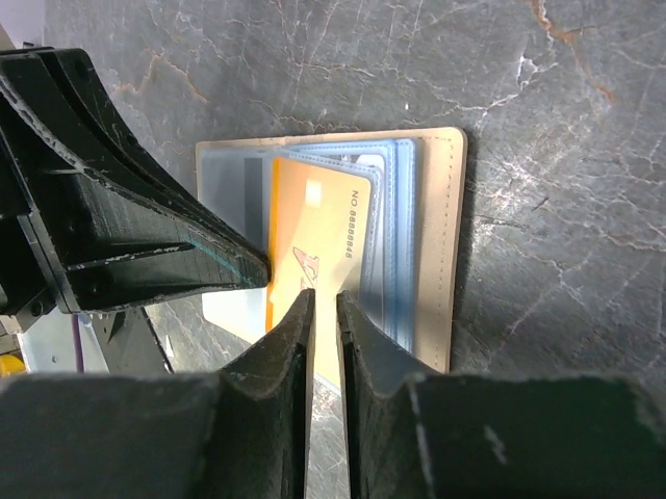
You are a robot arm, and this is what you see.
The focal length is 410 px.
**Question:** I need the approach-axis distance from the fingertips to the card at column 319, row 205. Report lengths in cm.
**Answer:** 3.3 centimeters

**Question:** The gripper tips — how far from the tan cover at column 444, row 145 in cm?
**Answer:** 6.7 centimeters

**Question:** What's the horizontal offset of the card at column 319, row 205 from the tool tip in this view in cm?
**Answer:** left: 0.2 centimeters

